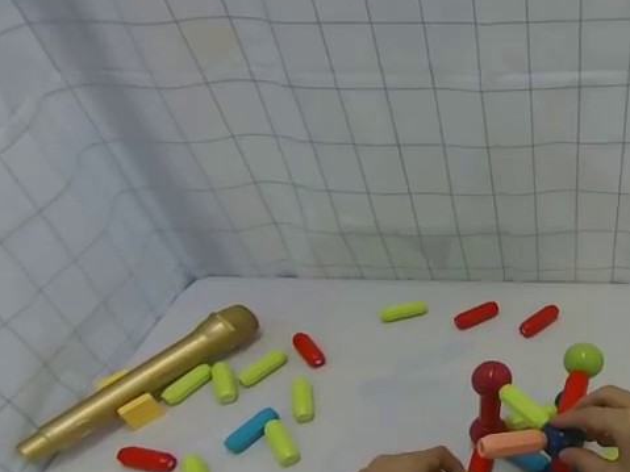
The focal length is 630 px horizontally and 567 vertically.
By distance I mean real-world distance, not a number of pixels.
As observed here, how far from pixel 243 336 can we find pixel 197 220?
0.531 feet

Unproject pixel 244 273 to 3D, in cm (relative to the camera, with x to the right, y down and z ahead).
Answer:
(-8.0, 5.2, 85.4)

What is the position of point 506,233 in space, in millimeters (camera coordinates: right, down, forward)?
(203, -5, 682)

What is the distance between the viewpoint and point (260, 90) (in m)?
0.657

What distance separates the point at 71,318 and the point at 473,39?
0.477m

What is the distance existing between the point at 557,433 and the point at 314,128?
39.6 centimetres

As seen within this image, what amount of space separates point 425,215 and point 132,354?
0.365 metres

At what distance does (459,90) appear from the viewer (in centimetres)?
57.6

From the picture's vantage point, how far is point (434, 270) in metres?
0.756

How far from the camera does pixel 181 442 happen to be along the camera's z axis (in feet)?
2.157

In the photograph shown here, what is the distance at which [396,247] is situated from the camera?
74.3 cm

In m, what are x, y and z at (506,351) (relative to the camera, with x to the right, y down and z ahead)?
(0.195, 0.137, 0.653)

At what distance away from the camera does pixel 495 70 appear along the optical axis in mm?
550

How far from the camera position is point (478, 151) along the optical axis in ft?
2.003

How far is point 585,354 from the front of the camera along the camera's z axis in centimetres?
48.6

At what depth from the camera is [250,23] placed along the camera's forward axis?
612 mm
